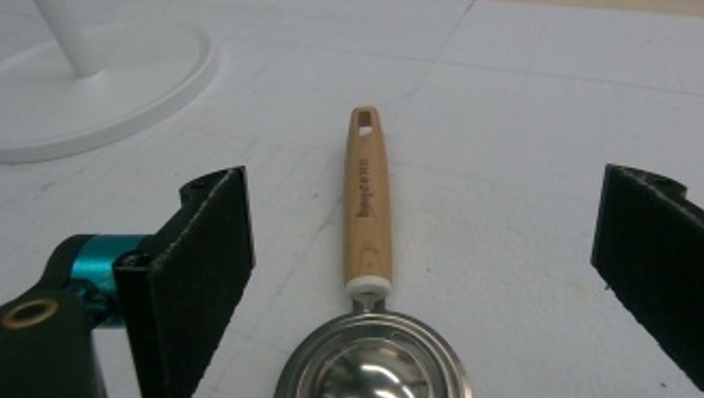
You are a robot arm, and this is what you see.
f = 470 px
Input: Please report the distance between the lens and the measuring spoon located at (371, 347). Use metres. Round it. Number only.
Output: 0.19
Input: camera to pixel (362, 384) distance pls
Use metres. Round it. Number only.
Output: 0.18
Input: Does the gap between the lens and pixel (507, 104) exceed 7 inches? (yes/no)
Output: Yes
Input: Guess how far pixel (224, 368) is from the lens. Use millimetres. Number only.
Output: 197
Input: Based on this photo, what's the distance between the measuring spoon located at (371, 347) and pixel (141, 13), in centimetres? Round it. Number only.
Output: 48
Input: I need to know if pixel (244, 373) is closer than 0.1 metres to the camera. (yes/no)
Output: No
